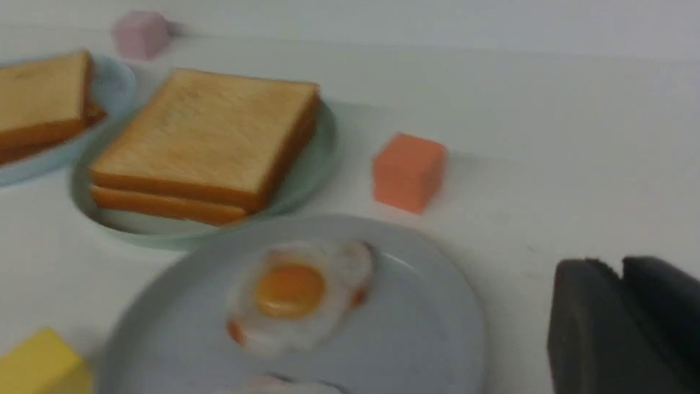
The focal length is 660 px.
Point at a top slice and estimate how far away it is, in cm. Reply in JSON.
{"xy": [9, 107], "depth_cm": 50.3}
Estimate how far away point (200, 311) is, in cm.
36.5
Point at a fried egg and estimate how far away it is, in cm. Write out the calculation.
Location: (294, 296)
Endpoints: (243, 347), (349, 241)
Apparent size = √((349 - 243)² + (347 - 241)²) = 150 px
Physical size ≈ 8.5 cm
Depth = focal length · physical size / apparent size = 660 · 8.5 / 150 = 37.4 cm
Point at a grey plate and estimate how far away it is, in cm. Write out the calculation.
Location: (403, 350)
Endpoints: (130, 307), (478, 307)
Apparent size = 478 - 130 = 348 px
Physical size ≈ 18.2 cm
Depth = focal length · physical size / apparent size = 660 · 18.2 / 348 = 34.5 cm
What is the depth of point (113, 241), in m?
0.423
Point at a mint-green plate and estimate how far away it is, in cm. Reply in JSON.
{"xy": [158, 232], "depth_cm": 42.3}
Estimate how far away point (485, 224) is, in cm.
40.7
